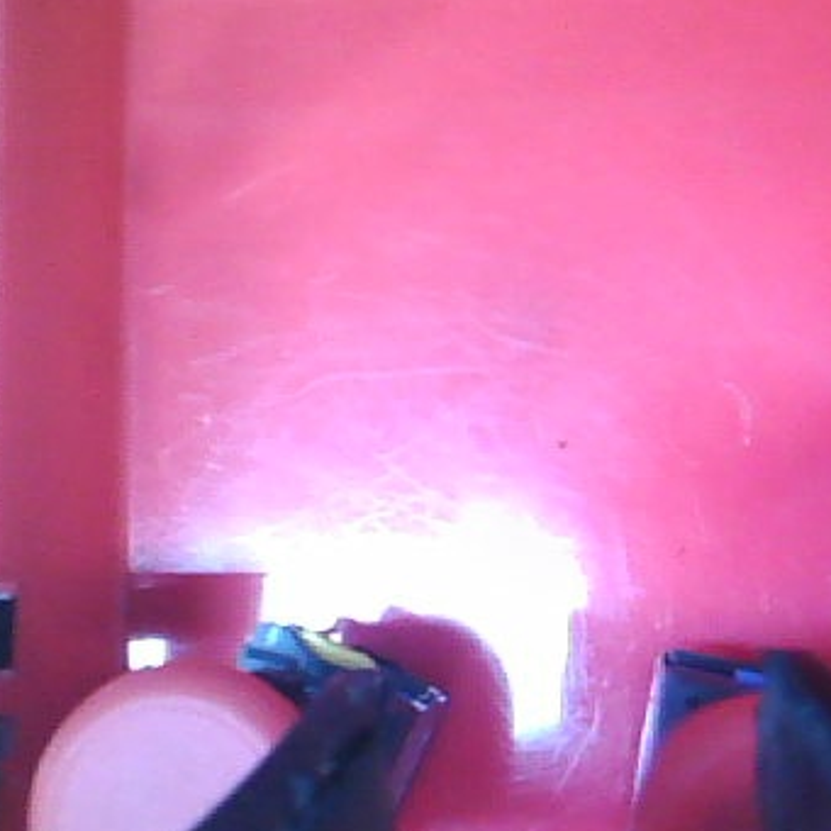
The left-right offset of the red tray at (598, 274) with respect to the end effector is 0.3 centimetres right.
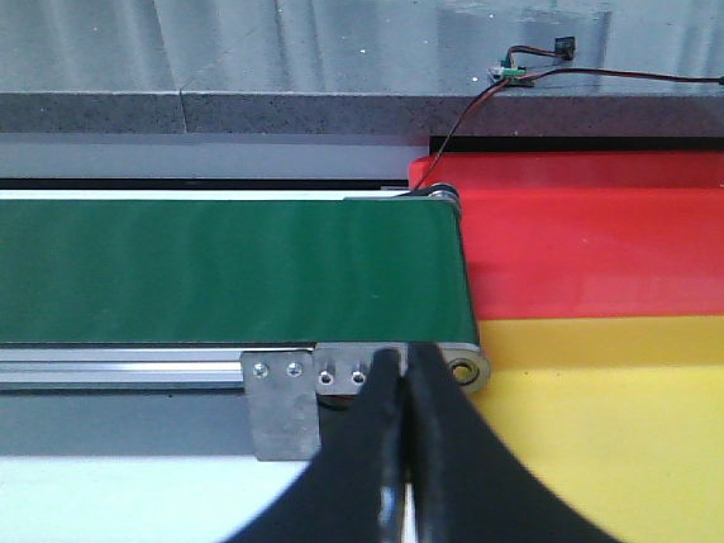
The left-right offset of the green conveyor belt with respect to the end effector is 16.8 centimetres left.
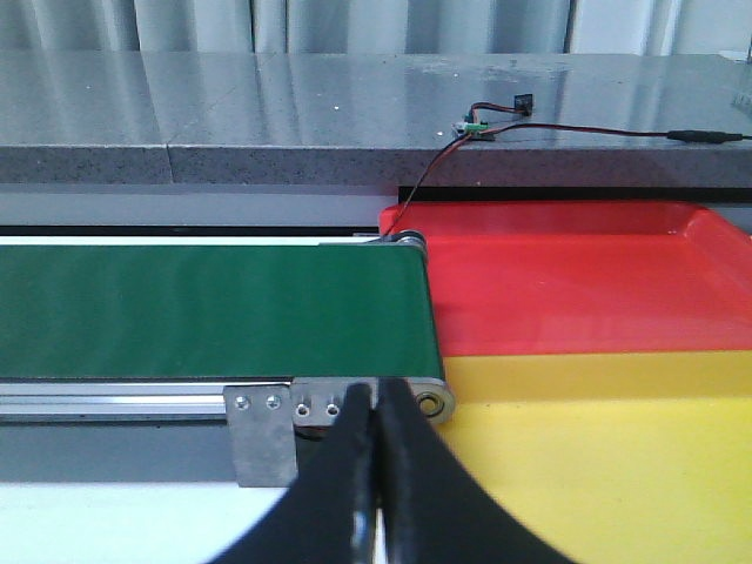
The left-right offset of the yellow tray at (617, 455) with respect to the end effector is 13.5 centimetres right.
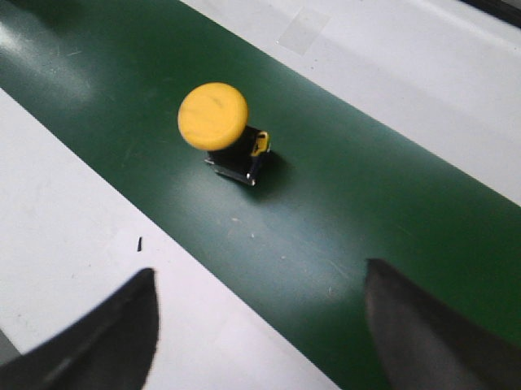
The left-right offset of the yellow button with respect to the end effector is 2.6 centimetres left.
